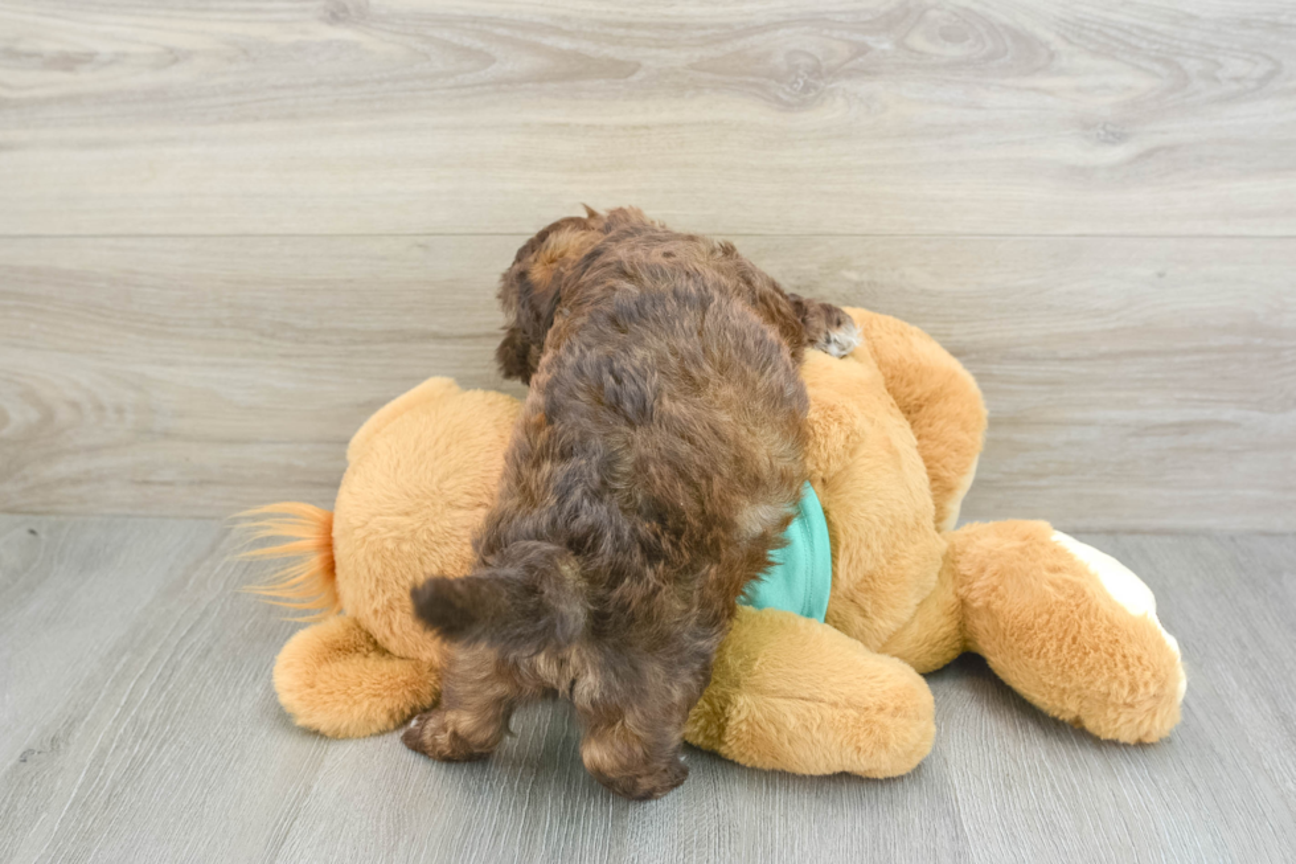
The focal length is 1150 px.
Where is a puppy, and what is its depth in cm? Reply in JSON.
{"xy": [626, 491], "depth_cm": 56.0}
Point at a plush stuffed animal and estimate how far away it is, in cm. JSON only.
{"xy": [770, 654], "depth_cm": 63.6}
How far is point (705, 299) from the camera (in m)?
0.606
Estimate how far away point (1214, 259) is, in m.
0.811
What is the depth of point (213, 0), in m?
0.787
